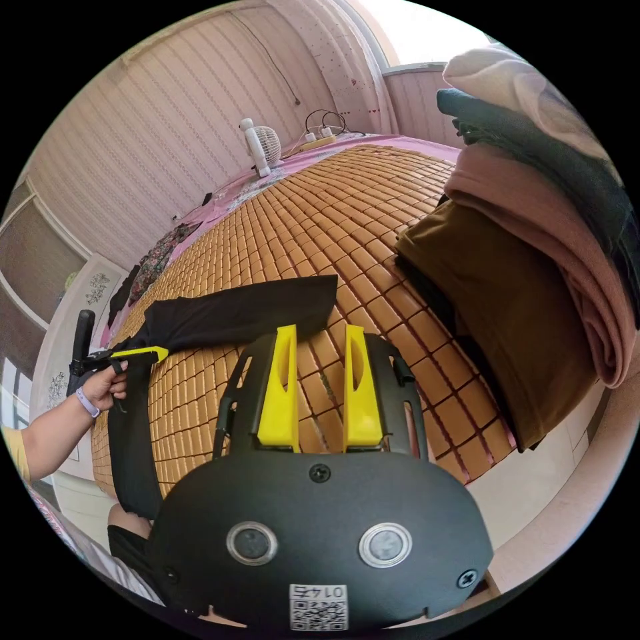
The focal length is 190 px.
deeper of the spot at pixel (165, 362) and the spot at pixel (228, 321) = The spot at pixel (165, 362).
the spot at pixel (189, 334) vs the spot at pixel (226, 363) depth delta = 5.2 centimeters.
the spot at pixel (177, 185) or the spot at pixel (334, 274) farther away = The spot at pixel (177, 185).
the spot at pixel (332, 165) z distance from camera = 45.6 centimeters.
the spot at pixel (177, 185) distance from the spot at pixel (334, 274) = 186.4 centimeters.
